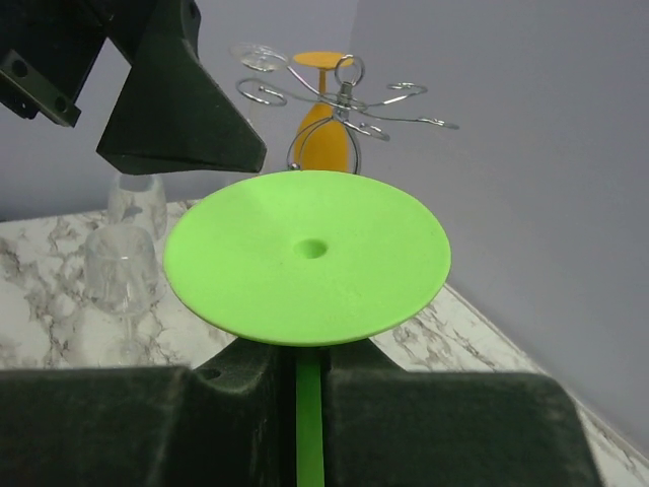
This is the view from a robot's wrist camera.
### Quick one: pixel (544,236) or pixel (58,26), which is farther out from the camera?
Pixel (544,236)

### Between pixel (4,220) and pixel (78,362), how far is it? Round it.
36 cm

### what depth is pixel (22,126) at
Round it.
59 cm

### Is it pixel (542,283) or pixel (78,362) that's farther from the camera?
Pixel (542,283)

### Pixel (260,358) nearer to the lens than pixel (4,220)?
Yes

